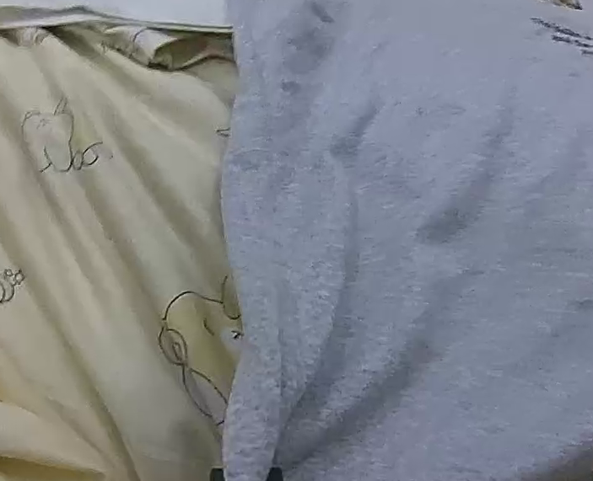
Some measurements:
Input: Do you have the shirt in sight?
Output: Yes.
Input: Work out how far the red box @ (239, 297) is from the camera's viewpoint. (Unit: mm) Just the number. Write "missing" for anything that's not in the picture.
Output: missing
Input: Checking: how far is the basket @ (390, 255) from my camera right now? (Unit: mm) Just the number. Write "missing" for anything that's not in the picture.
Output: missing
